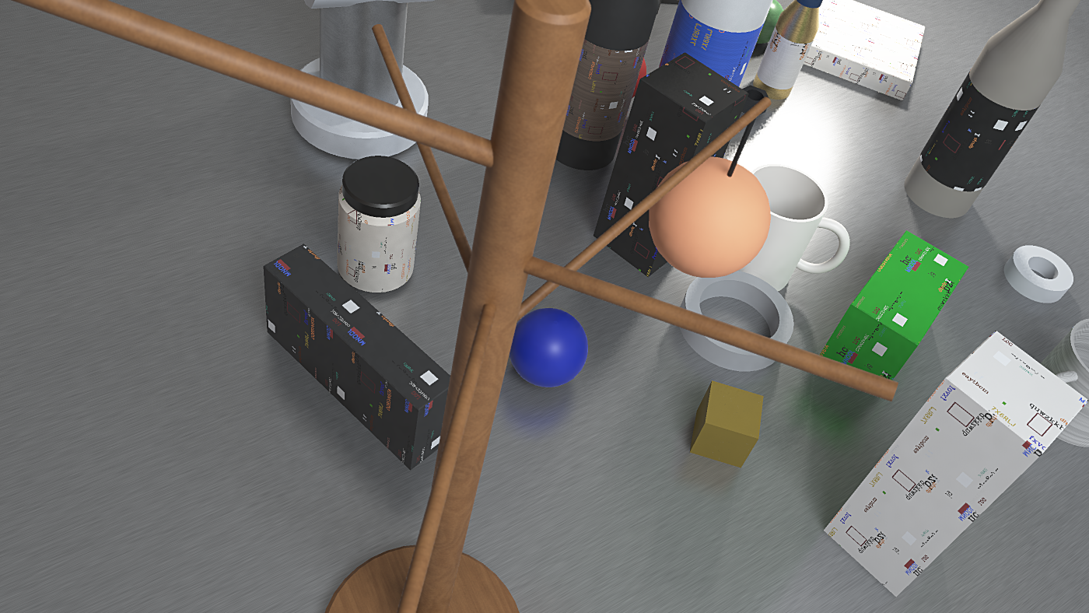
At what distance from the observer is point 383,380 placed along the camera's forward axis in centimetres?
73.0

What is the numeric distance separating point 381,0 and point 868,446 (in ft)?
1.92

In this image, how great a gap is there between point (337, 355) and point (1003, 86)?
27.08 inches

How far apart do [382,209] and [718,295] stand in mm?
340

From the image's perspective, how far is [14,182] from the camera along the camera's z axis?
2.948ft

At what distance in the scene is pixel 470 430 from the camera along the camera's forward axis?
46.8 cm

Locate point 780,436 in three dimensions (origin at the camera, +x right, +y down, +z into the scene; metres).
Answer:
(0.204, 0.112, 0.862)

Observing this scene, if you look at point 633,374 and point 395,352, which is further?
point 633,374

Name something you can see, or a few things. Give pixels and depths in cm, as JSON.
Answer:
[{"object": "ball", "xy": [548, 348], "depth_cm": 80.4}]

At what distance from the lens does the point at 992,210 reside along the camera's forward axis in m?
1.12

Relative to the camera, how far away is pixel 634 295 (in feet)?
1.23

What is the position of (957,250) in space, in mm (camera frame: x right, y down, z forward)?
(440, -60, 1064)

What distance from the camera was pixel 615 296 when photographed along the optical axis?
376mm

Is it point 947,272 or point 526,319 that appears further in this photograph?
point 947,272

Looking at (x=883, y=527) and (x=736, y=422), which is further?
(x=736, y=422)

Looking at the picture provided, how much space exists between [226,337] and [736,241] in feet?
1.57

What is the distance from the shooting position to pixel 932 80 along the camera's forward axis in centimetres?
127.3

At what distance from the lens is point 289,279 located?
77.2 cm
